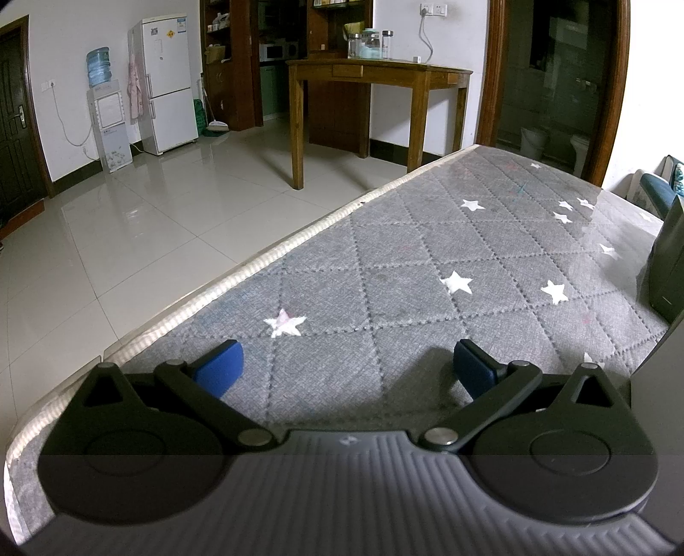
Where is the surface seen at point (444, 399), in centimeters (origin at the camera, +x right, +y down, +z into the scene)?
(4.4, 6.0, 13.4)

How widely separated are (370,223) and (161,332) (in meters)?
0.176

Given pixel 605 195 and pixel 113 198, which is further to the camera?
pixel 113 198

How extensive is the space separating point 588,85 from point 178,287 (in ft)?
14.119

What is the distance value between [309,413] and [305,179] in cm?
202.0

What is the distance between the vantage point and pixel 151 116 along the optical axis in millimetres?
2349

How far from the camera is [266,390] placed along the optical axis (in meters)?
0.137

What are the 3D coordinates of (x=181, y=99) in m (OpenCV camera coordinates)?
(-1.652, -1.671, 2.543)

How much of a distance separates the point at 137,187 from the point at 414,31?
2.314 m

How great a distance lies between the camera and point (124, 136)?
2408 mm

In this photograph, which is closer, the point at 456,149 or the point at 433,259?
the point at 433,259

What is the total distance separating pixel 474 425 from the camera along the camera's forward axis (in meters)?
0.065

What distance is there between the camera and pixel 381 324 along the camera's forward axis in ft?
0.563

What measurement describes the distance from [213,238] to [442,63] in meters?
1.703

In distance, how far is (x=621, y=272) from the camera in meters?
0.208

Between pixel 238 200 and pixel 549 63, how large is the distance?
3727 millimetres

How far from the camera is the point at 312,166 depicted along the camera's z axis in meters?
2.215

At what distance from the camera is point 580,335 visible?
6.23 inches

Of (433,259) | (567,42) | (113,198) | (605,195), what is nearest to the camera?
(433,259)

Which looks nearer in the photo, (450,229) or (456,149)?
(450,229)

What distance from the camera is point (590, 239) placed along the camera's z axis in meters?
0.249

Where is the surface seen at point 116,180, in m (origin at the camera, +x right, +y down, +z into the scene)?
(-2.076, -0.786, 2.231)

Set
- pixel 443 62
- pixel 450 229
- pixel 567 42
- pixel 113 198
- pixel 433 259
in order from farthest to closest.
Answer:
pixel 567 42 > pixel 113 198 > pixel 443 62 > pixel 450 229 > pixel 433 259
